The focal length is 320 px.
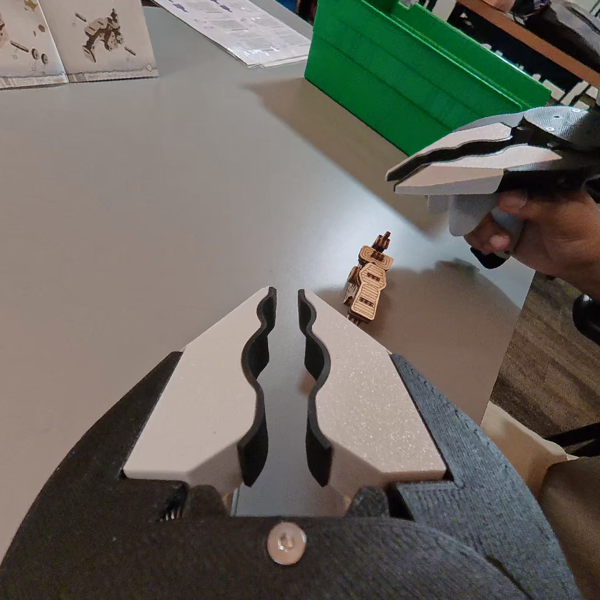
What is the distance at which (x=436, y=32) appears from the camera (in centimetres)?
52.6

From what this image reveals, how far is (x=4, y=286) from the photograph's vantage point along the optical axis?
163 mm

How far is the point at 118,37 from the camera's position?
0.307 m

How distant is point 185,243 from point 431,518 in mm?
212

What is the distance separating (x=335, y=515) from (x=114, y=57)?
0.406 meters

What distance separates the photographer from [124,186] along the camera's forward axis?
0.236 meters

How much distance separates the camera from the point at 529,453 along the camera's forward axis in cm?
30.1

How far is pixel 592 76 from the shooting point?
1233 mm

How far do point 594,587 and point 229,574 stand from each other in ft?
0.841

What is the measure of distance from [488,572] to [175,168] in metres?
0.294

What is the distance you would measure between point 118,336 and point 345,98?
438mm

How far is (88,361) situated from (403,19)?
0.662m

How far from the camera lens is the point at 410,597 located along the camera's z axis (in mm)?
42

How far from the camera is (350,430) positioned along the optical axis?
7.1 cm

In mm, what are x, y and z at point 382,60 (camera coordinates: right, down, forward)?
(95, -278, 406)

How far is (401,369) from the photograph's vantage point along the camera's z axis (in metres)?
0.090

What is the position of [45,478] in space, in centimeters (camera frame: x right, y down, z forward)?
(-10.3, 7.2, 12.2)

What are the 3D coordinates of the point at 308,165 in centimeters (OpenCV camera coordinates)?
(0.8, -13.5, 34.3)
